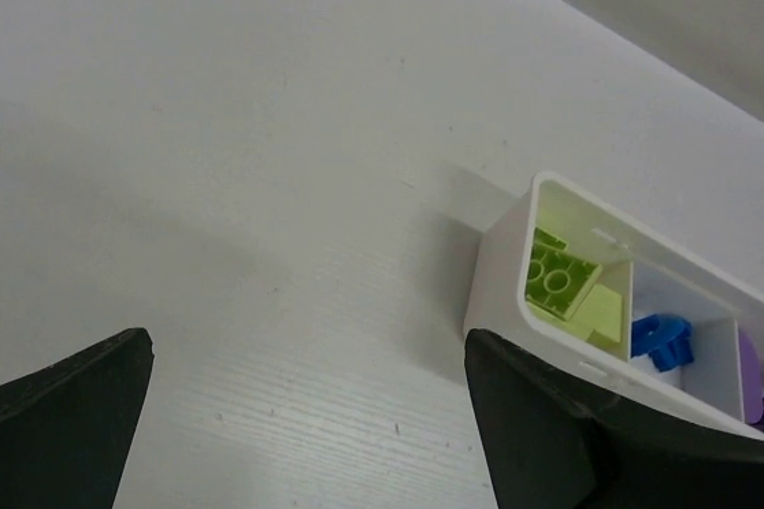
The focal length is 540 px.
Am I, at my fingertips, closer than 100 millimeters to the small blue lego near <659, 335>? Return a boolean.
False
